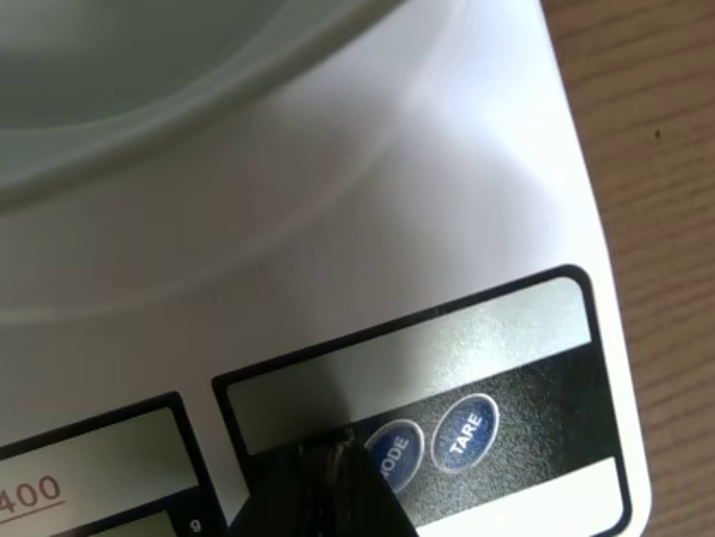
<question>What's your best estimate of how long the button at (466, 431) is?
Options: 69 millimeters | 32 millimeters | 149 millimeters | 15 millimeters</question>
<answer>15 millimeters</answer>
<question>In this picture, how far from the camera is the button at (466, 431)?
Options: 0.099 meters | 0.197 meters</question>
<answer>0.099 meters</answer>
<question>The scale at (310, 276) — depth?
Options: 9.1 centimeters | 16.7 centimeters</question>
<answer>9.1 centimeters</answer>
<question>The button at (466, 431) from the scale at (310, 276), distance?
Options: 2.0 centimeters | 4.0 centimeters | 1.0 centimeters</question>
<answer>4.0 centimeters</answer>
